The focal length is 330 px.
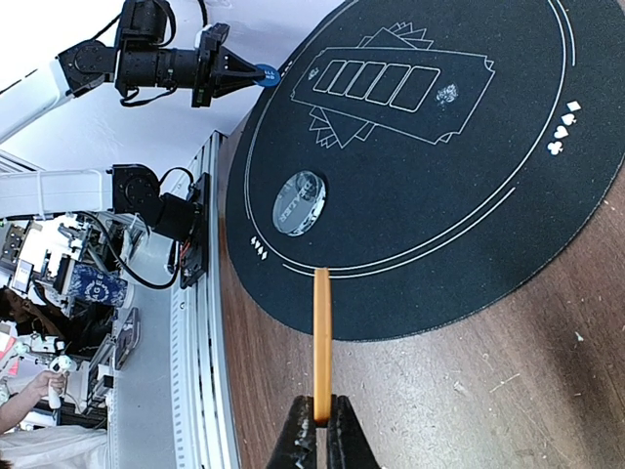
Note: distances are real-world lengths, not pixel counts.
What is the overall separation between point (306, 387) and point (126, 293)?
0.596 m

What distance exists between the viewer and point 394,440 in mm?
166

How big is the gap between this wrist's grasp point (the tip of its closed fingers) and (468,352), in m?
0.104

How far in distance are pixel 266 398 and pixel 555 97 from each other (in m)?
0.311

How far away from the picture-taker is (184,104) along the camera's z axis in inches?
21.48

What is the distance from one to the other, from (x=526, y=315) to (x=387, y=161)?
0.499ft

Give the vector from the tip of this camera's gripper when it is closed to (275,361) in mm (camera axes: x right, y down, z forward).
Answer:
(-36, 54, 171)

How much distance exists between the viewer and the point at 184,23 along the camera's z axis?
0.433 metres

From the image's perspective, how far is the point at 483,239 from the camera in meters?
0.172

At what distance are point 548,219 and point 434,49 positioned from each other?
0.186 meters

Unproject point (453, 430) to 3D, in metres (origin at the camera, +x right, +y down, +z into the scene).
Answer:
(0.073, 0.106, 0.145)

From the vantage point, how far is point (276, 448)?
0.213 feet

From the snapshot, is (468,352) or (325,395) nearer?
(325,395)

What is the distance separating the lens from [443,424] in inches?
5.91

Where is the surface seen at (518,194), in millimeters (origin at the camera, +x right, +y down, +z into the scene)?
(113, -21, 163)

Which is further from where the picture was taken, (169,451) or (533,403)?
(169,451)

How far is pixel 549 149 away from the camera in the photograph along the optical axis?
15.5cm

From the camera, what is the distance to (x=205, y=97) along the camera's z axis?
42.3 cm

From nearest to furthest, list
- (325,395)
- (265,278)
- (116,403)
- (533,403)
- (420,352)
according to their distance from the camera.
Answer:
(325,395) < (533,403) < (420,352) < (265,278) < (116,403)

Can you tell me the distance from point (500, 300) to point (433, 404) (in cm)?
6.8

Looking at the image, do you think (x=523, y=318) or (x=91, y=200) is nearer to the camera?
(x=523, y=318)

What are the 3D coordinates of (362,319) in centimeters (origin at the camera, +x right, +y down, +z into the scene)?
(3.0, 5.8, 21.4)

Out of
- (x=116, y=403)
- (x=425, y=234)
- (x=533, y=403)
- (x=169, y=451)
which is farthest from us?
(x=116, y=403)

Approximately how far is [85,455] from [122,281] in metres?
0.540

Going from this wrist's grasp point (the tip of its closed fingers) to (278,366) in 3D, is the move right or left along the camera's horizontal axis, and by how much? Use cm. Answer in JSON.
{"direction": "left", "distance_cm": 3.3}

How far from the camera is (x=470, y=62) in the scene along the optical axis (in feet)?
0.708

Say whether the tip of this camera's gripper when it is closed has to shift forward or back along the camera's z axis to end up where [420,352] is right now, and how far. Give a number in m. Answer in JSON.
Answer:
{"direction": "forward", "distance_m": 0.086}
